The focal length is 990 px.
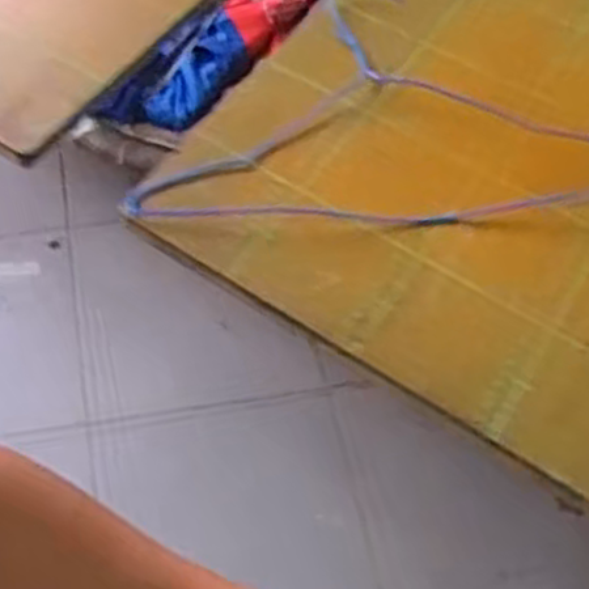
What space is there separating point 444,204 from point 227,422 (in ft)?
3.325

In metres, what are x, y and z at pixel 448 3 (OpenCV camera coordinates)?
(0.139, -0.263, 0.884)

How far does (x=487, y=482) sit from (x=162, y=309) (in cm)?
60.8

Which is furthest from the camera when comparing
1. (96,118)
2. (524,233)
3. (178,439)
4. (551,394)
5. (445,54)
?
(178,439)

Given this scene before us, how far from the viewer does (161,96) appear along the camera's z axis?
5.220 feet

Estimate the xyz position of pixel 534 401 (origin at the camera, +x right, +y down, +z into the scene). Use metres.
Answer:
(0.155, 0.067, 0.677)

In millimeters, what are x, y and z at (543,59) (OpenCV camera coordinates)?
(215, -203, 858)

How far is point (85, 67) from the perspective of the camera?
794mm

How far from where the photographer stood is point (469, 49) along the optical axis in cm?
84.9

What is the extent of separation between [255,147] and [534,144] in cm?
22.4

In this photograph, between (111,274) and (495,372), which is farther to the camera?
(111,274)

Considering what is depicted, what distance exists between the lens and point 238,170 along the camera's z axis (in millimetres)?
752

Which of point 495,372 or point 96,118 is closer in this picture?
point 495,372

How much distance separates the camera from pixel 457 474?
5.288ft

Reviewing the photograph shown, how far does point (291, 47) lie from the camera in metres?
0.830

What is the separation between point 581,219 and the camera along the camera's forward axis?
2.500ft

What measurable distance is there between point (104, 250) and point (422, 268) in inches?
45.62

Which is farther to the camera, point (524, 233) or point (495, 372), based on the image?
point (524, 233)

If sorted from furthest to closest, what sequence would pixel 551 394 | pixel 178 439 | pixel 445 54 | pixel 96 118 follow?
1. pixel 178 439
2. pixel 96 118
3. pixel 445 54
4. pixel 551 394

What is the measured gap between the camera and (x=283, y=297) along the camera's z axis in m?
0.704

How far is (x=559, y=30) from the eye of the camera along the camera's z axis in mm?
888

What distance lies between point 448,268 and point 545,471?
15.6 centimetres

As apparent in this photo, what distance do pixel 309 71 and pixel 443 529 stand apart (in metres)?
0.978
